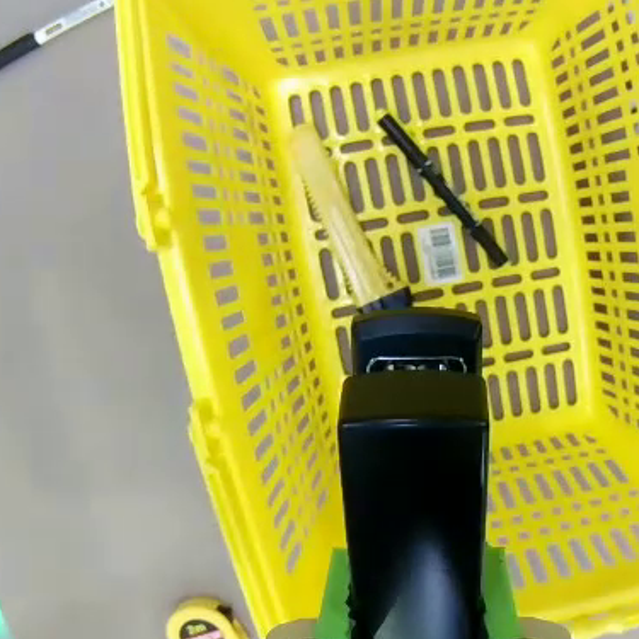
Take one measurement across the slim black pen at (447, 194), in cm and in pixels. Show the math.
Actual span ≈ 10.6 cm
Edge pixels: (383, 116), (504, 263)
Apparent span = √((504 − 383)² + (263 − 116)²) = 190 px
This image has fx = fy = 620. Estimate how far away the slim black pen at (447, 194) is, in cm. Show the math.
Depth = focal length × actual span ÷ apparent span = 620 × 10.6 ÷ 190 = 34.6 cm
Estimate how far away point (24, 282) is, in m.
0.353
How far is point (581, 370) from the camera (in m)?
0.357
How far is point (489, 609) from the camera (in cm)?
12.4
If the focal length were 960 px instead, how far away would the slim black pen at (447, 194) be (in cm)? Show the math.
Depth = focal length × actual span ÷ apparent span = 960 × 10.6 ÷ 190 = 53.6 cm
